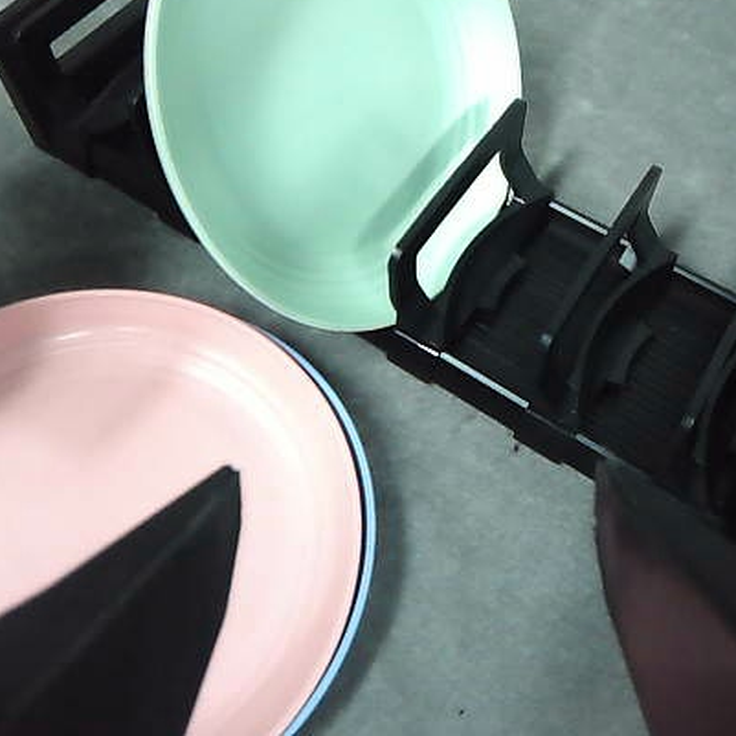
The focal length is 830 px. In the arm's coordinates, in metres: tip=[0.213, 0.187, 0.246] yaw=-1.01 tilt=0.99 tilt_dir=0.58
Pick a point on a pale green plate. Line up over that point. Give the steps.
Pale green plate: at (331, 33)
Spot straight below the gripper: (431, 724)
Gap right in the picture: about -0.042 m
Gap up in the picture: about 0.253 m
Picture right, in the arm's axes = (cos(yaw), sin(yaw)) = (cos(-1.01), sin(-1.01)) = (0.532, -0.847)
Picture up, in the arm's axes = (-sin(yaw), cos(yaw)) = (0.847, 0.532)
Move = gap right * picture right + gap up * picture up = -0.042 * (0.532, -0.847) + 0.253 * (0.847, 0.532) = (0.192, 0.170) m
New position = tip + move = (0.213, 0.187) + (0.192, 0.170) = (0.405, 0.357) m
Length of the move = sqrt(0.192^2 + 0.170^2) = 0.256 m
Lined up already (within 0.02 m)? 0.256 >= 0.02, so no
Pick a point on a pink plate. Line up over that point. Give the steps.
Pink plate: at (98, 401)
Spot straight below the gripper: (431, 724)
Gap right in the picture: about -0.145 m
Gap up in the picture: about 0.123 m
Picture right, in the arm's axes = (cos(yaw), sin(yaw)) = (cos(-1.01), sin(-1.01)) = (0.532, -0.847)
Picture up, in the arm's axes = (-sin(yaw), cos(yaw)) = (0.847, 0.532)
Move = gap right * picture right + gap up * picture up = -0.145 * (0.532, -0.847) + 0.123 * (0.847, 0.532) = (0.027, 0.188) m
New position = tip + move = (0.213, 0.187) + (0.027, 0.188) = (0.240, 0.375) m
Length of the move = sqrt(0.027^2 + 0.188^2) = 0.190 m
Lined up already (within 0.02 m)? 0.190 >= 0.02, so no
